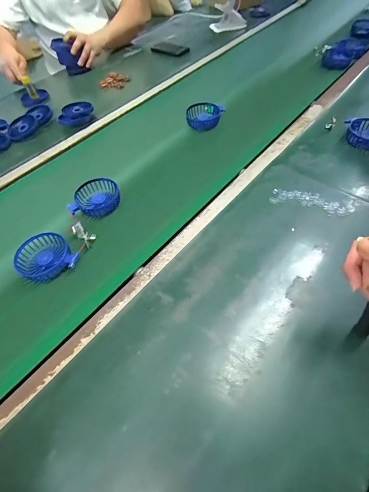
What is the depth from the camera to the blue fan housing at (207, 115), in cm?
70.4
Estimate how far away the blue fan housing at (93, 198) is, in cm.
54.3
